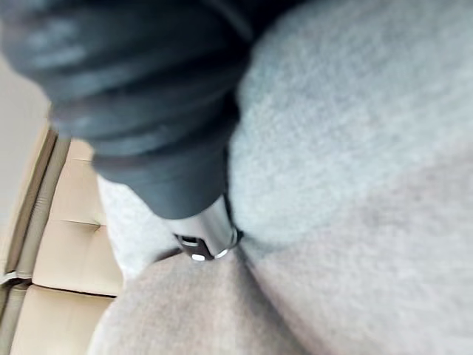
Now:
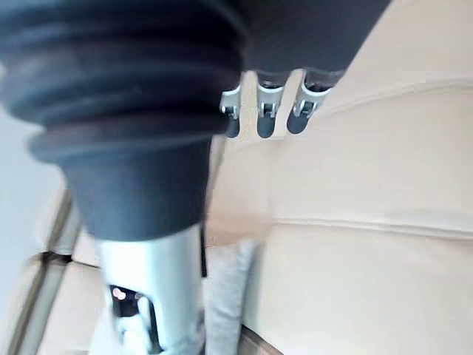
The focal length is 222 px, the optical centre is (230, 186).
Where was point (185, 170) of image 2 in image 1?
on the gripper
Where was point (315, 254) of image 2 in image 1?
hidden
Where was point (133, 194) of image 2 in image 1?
moved
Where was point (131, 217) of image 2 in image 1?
moved
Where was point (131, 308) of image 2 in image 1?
on the gripper
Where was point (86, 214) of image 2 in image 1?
on the gripper
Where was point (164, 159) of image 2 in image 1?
on the gripper
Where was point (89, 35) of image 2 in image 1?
on the gripper
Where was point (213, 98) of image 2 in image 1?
on the gripper
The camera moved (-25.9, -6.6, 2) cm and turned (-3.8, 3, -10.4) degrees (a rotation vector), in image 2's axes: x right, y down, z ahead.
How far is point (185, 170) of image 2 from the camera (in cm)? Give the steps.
In image 1: it moves with the camera, so can't triangulate
Depth by eye ≈ 6.5 cm
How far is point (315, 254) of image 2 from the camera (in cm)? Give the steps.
In image 1: hidden, so can't triangulate
Depth by eye ≈ 32.6 cm
